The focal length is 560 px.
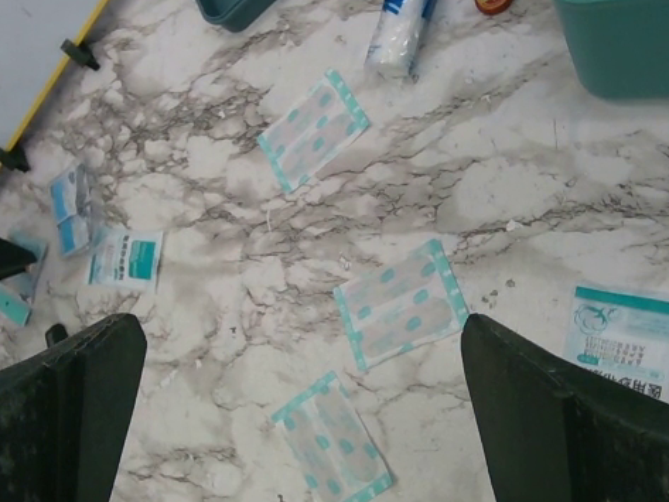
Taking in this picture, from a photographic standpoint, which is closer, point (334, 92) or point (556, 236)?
point (556, 236)

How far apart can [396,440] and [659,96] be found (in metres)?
0.27

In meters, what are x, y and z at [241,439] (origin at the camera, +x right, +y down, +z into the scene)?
(-0.074, 0.150, 0.438)

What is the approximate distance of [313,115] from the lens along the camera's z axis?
1.480 ft

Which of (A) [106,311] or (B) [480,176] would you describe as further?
(A) [106,311]

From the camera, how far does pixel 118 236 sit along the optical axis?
0.54 metres

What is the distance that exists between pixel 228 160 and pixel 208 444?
243mm

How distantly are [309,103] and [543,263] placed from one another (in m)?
0.23

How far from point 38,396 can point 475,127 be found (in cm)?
34.2

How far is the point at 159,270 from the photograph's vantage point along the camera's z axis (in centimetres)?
51.2

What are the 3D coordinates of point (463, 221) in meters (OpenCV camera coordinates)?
(0.087, -0.020, 0.377)

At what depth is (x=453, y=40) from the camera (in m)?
0.40

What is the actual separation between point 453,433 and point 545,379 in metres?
0.28

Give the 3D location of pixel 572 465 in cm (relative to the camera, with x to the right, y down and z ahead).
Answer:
(3.6, 3.2, 8.3)

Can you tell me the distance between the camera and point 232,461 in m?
0.44

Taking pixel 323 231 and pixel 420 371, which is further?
pixel 323 231

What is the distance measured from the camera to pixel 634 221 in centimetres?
32.6

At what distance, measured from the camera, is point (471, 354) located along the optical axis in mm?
139

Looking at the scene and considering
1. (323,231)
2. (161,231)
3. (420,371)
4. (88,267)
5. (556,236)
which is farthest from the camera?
(88,267)

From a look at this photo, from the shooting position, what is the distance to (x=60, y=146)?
62.2 cm

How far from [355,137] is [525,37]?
0.14 metres

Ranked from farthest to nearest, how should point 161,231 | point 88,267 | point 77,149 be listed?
point 77,149 → point 88,267 → point 161,231

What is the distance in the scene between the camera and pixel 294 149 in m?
0.45
